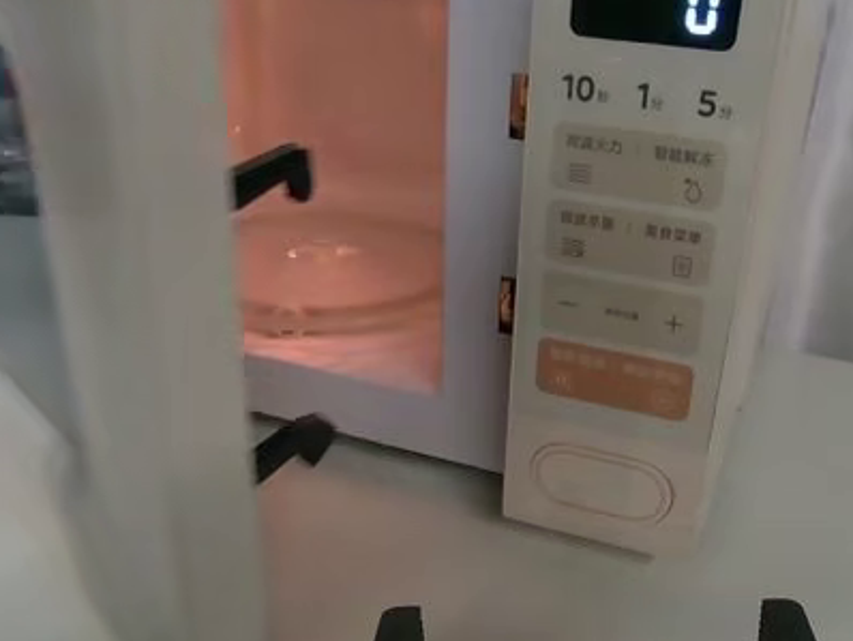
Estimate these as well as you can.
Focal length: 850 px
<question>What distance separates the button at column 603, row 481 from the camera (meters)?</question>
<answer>0.331 meters</answer>
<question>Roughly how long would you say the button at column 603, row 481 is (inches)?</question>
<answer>2.2 inches</answer>
